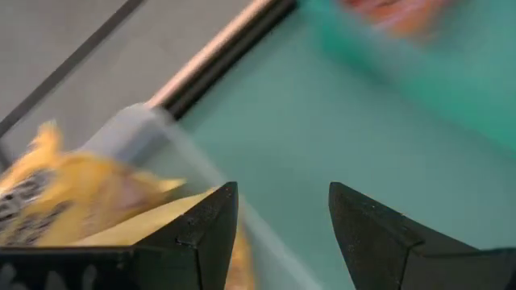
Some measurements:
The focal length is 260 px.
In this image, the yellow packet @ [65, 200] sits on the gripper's left.
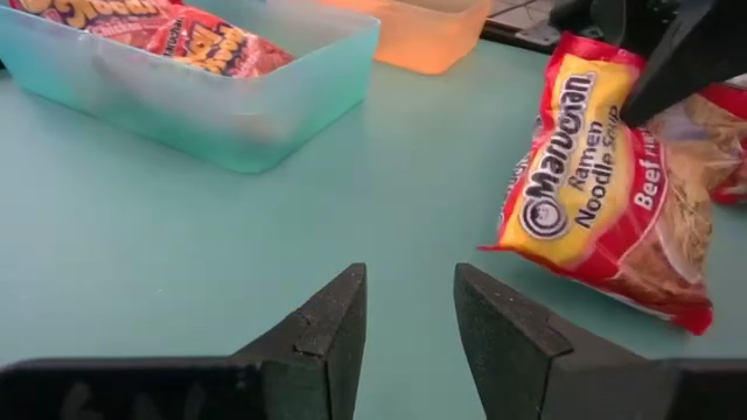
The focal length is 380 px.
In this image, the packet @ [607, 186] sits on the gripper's right.
